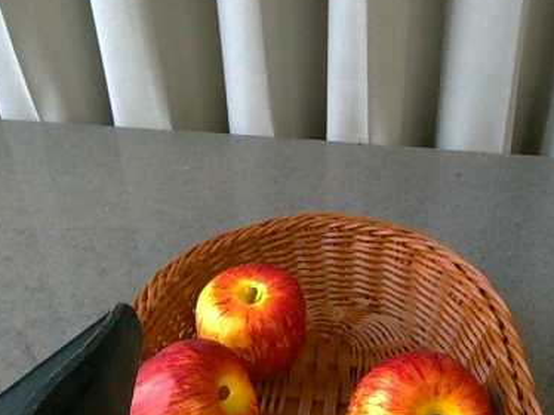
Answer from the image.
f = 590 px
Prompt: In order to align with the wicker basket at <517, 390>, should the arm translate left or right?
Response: That's right.

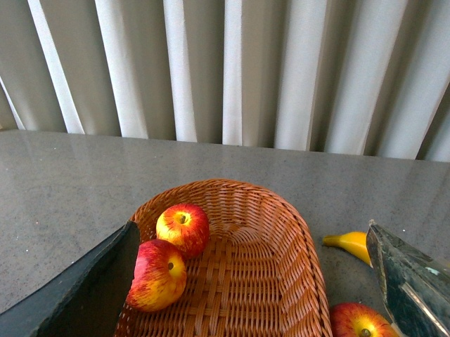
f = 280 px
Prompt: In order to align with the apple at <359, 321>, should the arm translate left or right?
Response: That's right.

